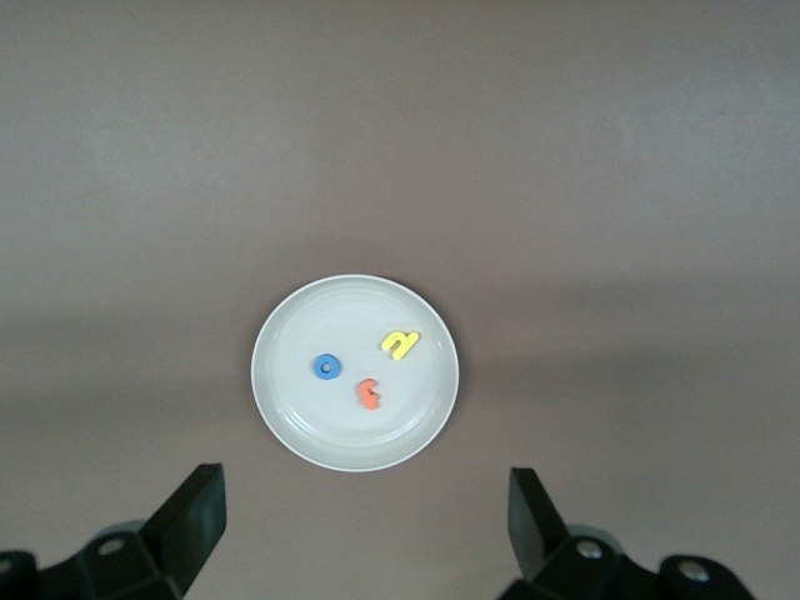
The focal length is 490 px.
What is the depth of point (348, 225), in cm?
45.9
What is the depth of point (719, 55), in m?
0.43
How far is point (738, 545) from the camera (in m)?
0.52
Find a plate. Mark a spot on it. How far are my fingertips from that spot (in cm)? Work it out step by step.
Where the fingertips would meet: pixel (371, 478), depth ≈ 16.4 cm
Plate: pixel (354, 369), depth ≈ 48.2 cm
Ahead = object depth − fingertip depth = 48.2 − 16.4 = 31.8 cm
Right of the fingertips ≈ -3.8 cm
Down from the fingertips ≈ 0.7 cm
Distance = √(ahead² + right² + down²) = √(31.8² + (-3.8)² + 0.7²) = 32.0 cm
